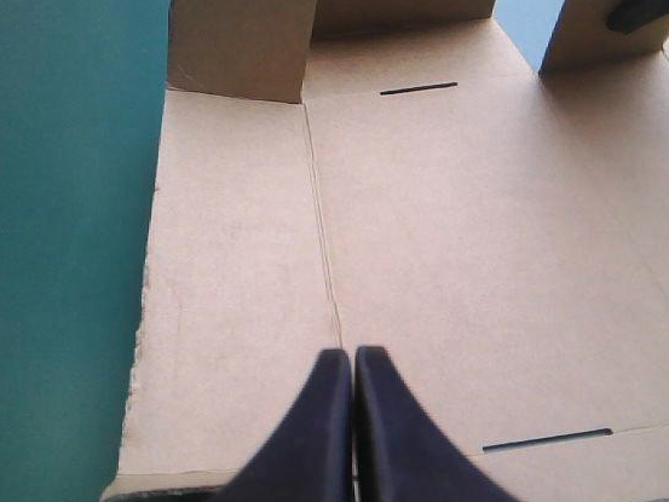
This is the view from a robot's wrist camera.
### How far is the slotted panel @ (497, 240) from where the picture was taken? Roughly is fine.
35 centimetres

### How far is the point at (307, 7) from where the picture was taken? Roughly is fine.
40 centimetres

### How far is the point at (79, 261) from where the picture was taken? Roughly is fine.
36 centimetres

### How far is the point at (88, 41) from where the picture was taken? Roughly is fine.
55 centimetres

